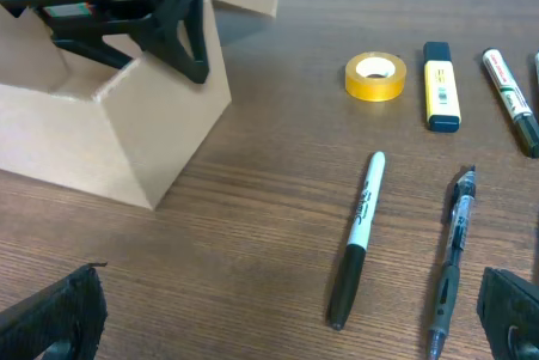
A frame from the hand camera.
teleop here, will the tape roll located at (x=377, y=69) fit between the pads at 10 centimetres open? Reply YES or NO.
YES

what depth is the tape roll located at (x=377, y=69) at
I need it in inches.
14.3

